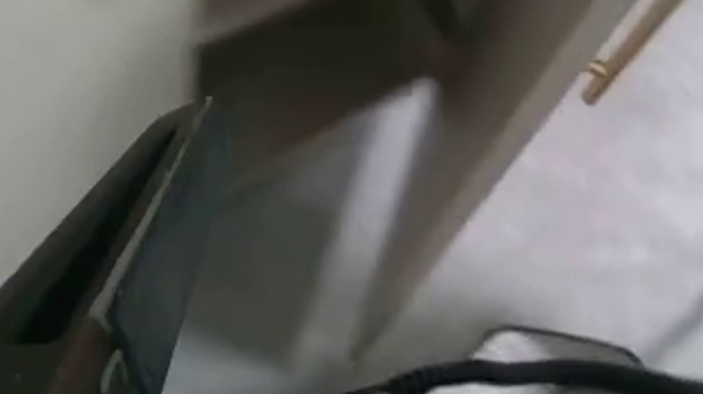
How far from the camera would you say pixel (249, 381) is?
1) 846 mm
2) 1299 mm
1) 846 mm

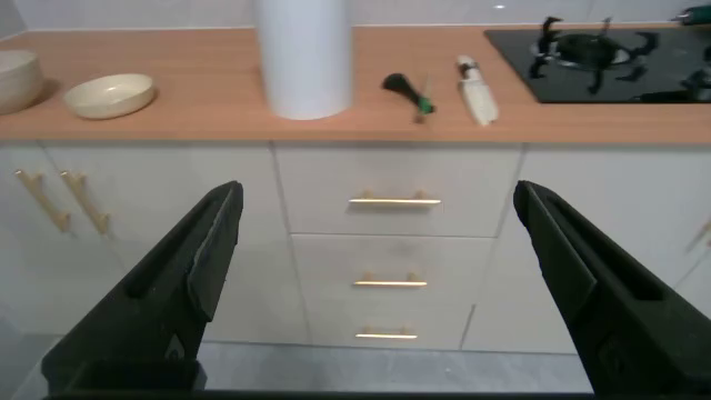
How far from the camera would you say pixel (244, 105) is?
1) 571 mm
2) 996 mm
1) 571 mm

